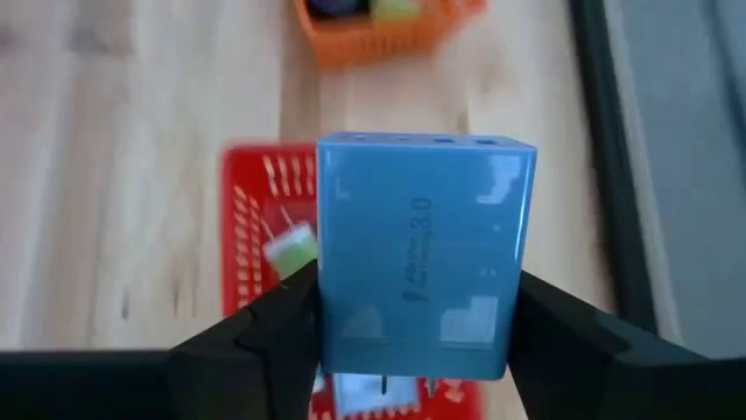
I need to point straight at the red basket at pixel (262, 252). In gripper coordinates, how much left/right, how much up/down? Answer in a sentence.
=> It's 7.0 centimetres to the left and 3.7 centimetres down.
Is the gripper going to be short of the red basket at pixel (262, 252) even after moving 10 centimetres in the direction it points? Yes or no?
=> No.
